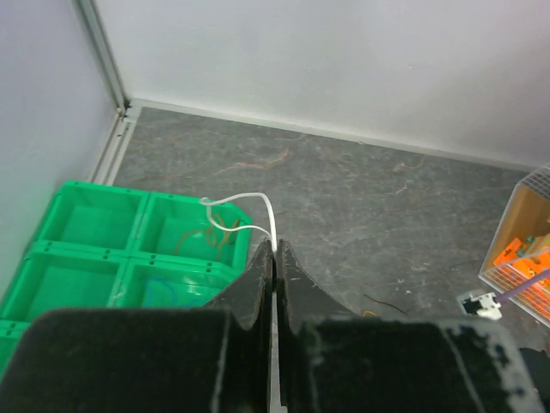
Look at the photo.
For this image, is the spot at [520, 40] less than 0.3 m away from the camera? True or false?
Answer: false
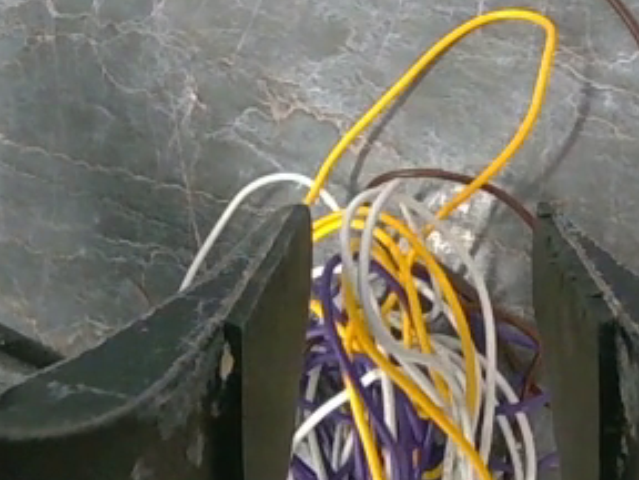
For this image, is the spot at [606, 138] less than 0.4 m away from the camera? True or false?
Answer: true
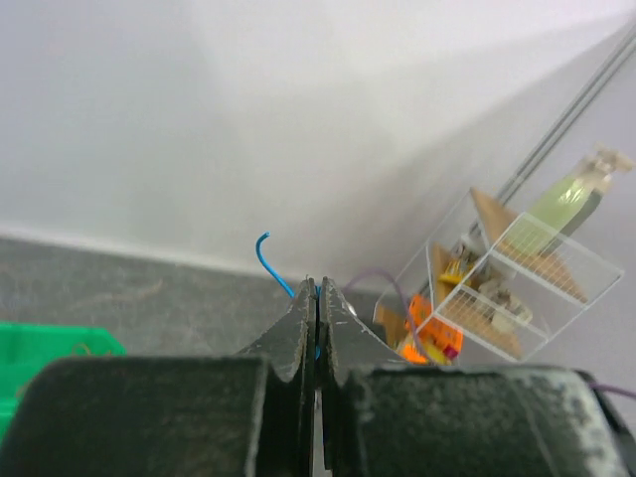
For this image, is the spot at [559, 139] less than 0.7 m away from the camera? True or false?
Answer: false
